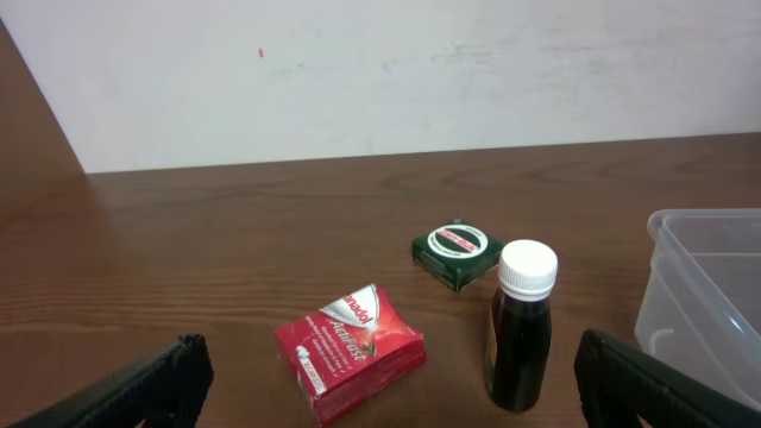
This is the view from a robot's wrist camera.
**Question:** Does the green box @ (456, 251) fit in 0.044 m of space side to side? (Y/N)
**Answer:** N

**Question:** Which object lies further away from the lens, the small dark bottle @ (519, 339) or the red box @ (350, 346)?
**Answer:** the red box

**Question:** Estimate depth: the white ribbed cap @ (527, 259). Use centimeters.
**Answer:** ~20.7 cm

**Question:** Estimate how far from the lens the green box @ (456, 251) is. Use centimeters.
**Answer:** ~35.5 cm

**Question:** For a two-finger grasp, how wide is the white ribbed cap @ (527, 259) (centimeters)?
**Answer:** ~2.9 cm

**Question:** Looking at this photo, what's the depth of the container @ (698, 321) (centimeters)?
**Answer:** ~20.4 cm

